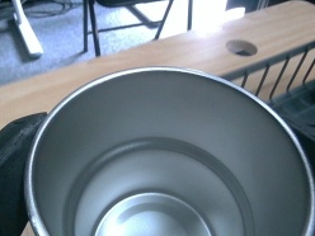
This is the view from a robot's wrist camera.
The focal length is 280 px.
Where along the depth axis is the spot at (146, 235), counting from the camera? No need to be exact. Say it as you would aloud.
Four inches.
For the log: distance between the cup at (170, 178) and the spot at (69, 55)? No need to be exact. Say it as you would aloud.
Fifty-nine inches.
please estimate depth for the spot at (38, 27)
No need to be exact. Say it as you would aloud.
Sixty-six inches.
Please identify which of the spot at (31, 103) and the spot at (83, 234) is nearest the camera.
The spot at (83, 234).
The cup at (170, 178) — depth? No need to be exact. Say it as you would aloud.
Five inches.
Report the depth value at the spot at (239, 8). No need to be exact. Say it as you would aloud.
Sixty-two inches.
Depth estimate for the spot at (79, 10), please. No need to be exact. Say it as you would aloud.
Seventy-two inches.
